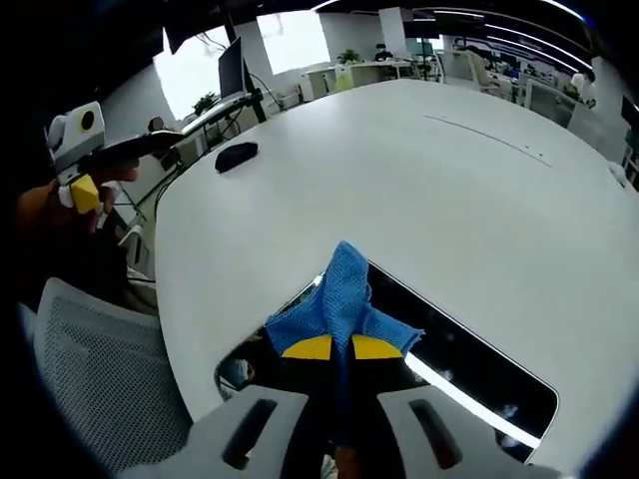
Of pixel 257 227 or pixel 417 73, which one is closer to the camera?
pixel 257 227

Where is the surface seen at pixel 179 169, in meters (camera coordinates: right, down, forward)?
(-2.418, -1.168, 2.602)

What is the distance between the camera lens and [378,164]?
0.268 metres

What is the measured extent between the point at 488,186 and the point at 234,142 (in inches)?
25.44

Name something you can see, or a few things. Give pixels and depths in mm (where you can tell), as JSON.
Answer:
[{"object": "white worktop", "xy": [419, 190], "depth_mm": 218}, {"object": "blue cleaning cloth", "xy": [342, 304], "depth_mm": 101}, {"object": "mirror", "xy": [479, 379]}, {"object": "black mouse", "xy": [236, 156], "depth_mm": 380}]

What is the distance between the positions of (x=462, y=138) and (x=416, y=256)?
0.957ft

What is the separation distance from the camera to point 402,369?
0.227 feet

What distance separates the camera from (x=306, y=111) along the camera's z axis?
1.883 ft

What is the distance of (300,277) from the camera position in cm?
17.6

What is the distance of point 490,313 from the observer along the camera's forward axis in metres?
0.116

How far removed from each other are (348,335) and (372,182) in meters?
0.194

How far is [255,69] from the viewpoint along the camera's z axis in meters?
3.105

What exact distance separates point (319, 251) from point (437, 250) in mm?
105

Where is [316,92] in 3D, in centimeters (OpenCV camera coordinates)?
(-28.4, -318.3, 365.1)

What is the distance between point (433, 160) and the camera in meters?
0.255

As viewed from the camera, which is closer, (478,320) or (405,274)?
(478,320)

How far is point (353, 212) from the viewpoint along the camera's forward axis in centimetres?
21.6

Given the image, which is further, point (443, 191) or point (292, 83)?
point (292, 83)
